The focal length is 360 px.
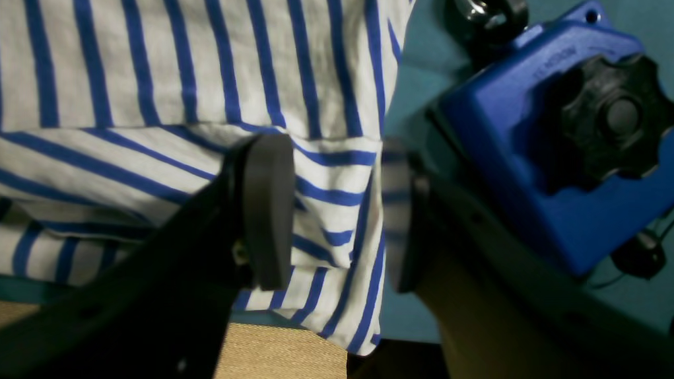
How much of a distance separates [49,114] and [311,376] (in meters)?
1.068

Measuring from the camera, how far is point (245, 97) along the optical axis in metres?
0.167

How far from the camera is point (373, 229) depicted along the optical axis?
0.196 m

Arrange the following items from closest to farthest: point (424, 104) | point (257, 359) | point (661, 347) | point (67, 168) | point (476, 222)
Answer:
point (661, 347), point (476, 222), point (67, 168), point (424, 104), point (257, 359)

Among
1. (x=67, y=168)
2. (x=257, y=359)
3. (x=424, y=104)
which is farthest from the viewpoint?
(x=257, y=359)

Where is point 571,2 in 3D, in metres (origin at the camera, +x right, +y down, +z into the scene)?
(0.144, -0.115, 0.219)

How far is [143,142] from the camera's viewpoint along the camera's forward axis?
0.529 feet

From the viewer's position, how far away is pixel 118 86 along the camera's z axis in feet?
0.518

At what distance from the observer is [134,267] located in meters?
0.067

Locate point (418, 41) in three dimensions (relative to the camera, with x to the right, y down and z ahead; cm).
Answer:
(4.6, -8.5, 20.5)

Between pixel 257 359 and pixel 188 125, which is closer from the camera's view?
pixel 188 125

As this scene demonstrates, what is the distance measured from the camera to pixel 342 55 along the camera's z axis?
0.521 feet

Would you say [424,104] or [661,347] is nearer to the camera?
[661,347]

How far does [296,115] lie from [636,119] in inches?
6.39

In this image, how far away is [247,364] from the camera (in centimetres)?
101.1

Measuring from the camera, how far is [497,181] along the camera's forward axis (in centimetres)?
20.5

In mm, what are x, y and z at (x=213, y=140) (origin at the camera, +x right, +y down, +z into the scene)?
(-57, -23, 167)

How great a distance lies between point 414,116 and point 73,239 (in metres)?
0.191

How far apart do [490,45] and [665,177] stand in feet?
0.402

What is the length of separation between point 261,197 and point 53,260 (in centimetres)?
15.8

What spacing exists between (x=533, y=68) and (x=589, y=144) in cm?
4.7

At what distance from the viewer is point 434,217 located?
84mm

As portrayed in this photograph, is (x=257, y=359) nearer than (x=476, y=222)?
No
